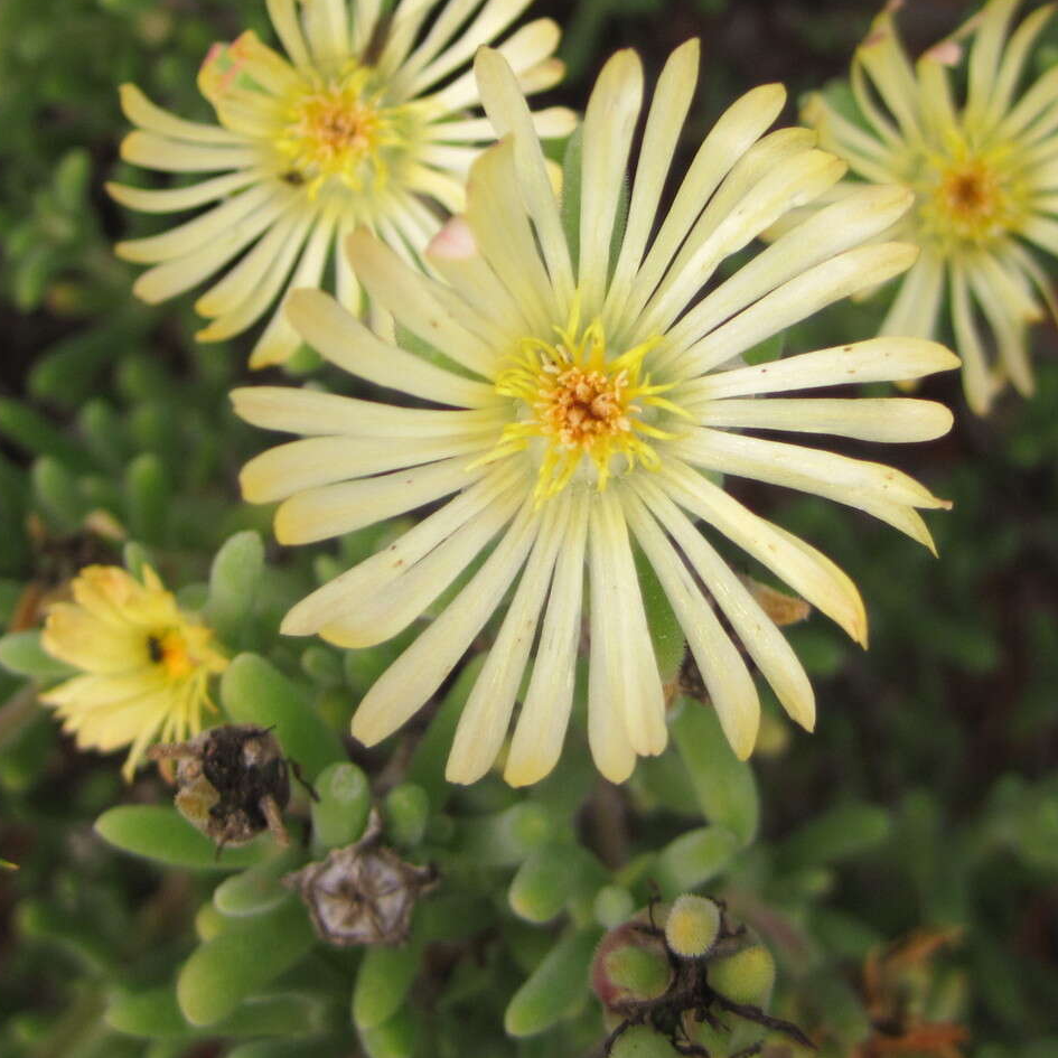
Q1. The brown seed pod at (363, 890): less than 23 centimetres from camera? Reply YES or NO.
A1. YES.

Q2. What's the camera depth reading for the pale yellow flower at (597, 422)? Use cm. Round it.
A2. Approximately 10 centimetres.

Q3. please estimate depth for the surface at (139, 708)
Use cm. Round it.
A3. Approximately 11 centimetres.

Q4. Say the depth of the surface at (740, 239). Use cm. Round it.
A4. Approximately 10 centimetres.

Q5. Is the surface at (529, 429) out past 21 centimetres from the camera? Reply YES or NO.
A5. NO.

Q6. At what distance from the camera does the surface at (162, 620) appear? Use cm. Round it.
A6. Approximately 11 centimetres.

